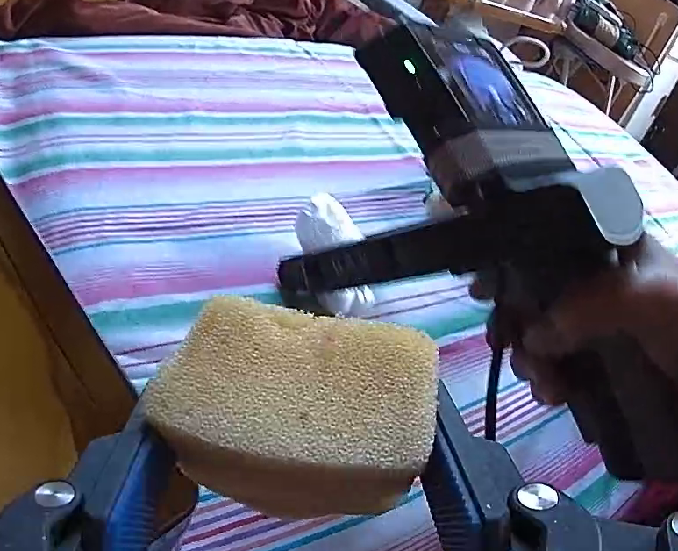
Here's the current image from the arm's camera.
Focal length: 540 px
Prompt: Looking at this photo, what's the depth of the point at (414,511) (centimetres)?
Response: Roughly 23.0cm from the viewpoint.

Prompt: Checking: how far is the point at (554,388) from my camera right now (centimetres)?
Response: It's about 20.9cm away.

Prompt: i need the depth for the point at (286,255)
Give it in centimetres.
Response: It's about 32.4cm away.

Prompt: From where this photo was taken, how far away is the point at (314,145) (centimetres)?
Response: Looks like 42.7cm.

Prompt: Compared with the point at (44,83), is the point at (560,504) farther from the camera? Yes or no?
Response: No.

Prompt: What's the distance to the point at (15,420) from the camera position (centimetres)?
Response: I'd say 19.6cm.

